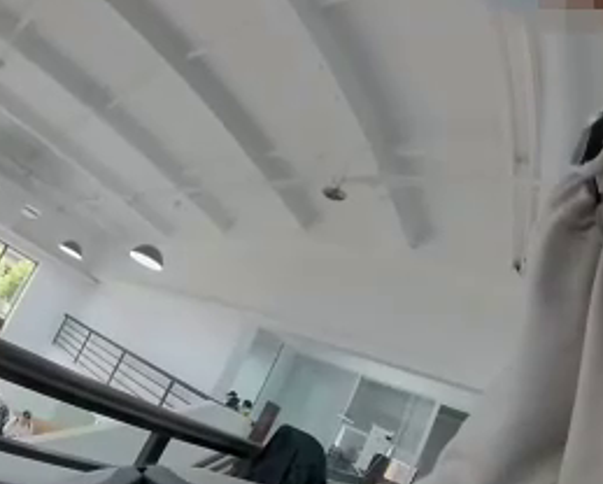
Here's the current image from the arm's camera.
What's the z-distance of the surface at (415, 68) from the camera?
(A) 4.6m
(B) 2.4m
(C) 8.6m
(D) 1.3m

B

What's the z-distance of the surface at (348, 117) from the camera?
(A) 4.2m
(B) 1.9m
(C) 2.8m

C

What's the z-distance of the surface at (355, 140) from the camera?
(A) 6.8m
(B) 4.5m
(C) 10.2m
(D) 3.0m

D

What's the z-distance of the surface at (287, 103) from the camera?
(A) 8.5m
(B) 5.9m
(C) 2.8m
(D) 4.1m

C

